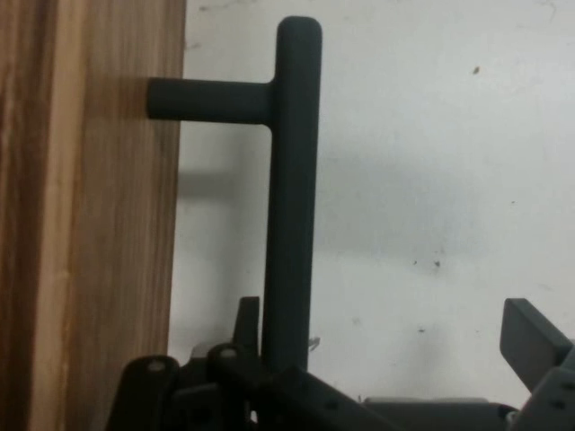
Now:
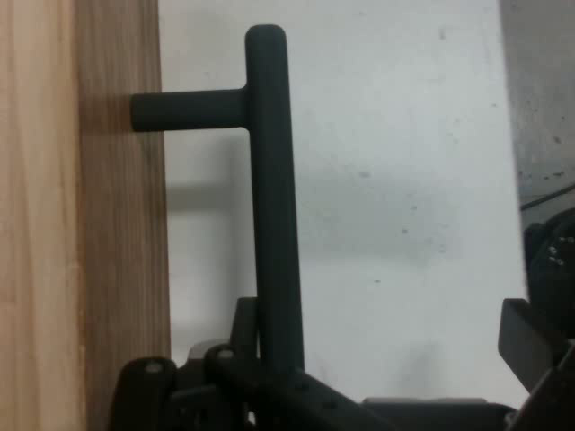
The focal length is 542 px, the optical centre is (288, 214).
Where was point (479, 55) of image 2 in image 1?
out of view
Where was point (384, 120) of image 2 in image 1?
out of view
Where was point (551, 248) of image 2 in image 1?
out of view
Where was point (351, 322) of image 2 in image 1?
out of view
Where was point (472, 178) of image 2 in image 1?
out of view
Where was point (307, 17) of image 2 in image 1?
out of view
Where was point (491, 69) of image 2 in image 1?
out of view
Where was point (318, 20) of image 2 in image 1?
out of view
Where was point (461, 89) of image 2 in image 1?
out of view
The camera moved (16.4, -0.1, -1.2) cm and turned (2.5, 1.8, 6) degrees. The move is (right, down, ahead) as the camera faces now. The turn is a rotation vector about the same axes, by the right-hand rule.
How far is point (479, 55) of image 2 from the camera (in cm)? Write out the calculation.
In image 1: out of view, so can't triangulate
Depth ≈ 26.9 cm
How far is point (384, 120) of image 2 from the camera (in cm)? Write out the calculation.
In image 1: out of view, so can't triangulate
Depth ≈ 26.5 cm
